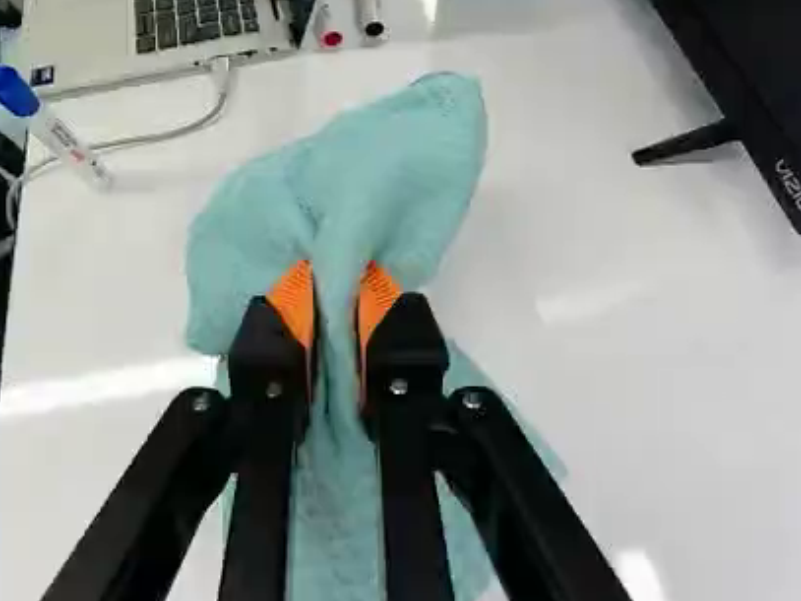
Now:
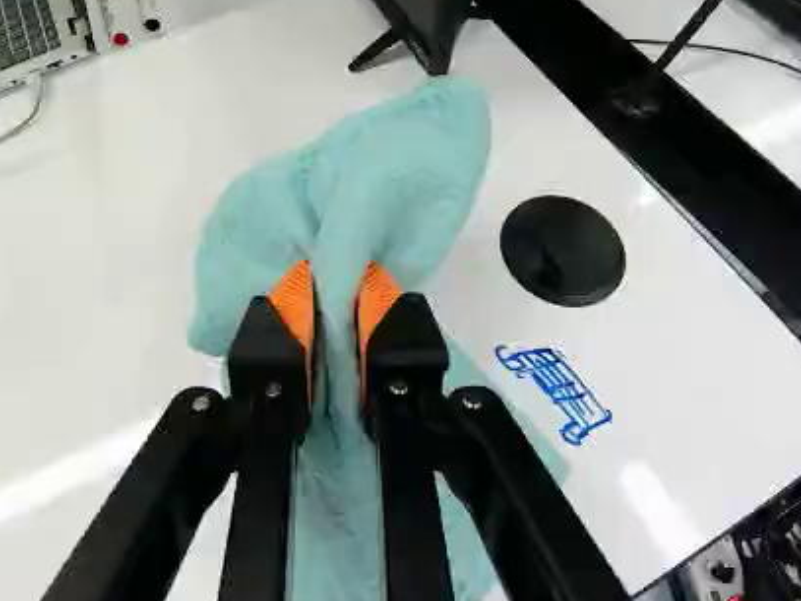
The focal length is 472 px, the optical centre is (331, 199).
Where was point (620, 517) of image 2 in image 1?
out of view
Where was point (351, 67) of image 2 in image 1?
[638, 156]
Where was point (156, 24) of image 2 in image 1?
[379, 29]
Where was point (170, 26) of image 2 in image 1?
[393, 34]
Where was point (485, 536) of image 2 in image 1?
on the gripper
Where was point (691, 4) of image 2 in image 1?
out of view
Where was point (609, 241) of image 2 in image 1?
out of view
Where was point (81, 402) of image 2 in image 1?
hidden
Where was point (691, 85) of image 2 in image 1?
out of view
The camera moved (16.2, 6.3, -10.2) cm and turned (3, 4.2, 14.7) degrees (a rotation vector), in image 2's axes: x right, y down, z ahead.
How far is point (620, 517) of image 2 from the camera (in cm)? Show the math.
In image 1: out of view, so can't triangulate
Depth ≈ 27.0 cm
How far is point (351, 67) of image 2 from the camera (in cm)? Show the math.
In image 1: (638, 156)
Lens distortion: small
Without the rotation = (638, 156) rotated by (-3, -4.2, -14.7) degrees = (573, 113)
Parallax in x = 573 − 351 = 222 px
Pixels from centre = 573 − 331 = 242 px
Depth = (focal length × move right − pixels from centre × move ahead) / parallax = (472 × 16.2 − 242 × (-10.2)) / 222 = (7646.4 − (-2468.4)) / 222 = 10114.8 / 222 = 45.6 cm
